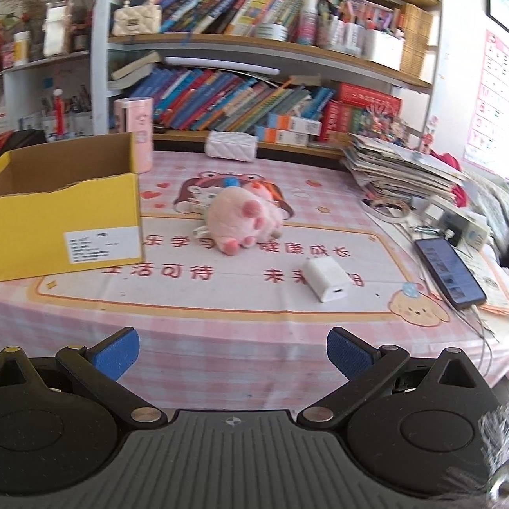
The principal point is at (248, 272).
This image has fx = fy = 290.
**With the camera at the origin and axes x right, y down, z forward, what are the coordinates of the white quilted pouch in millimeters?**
(-3, -278, 672)

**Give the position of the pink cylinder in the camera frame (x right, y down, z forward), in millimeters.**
(-184, -258, 556)

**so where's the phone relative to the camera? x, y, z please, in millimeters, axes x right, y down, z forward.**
(351, 16, 376)

